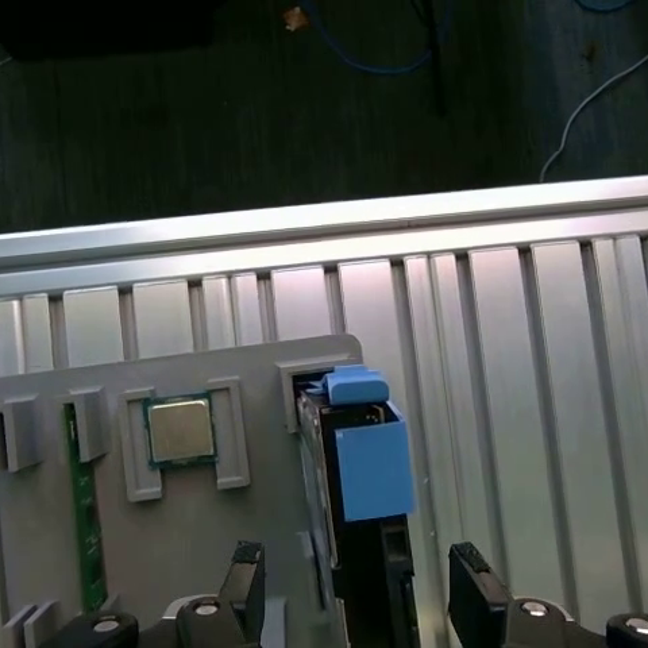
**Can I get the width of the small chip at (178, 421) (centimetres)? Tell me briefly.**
Somewhere near 3.3 centimeters.

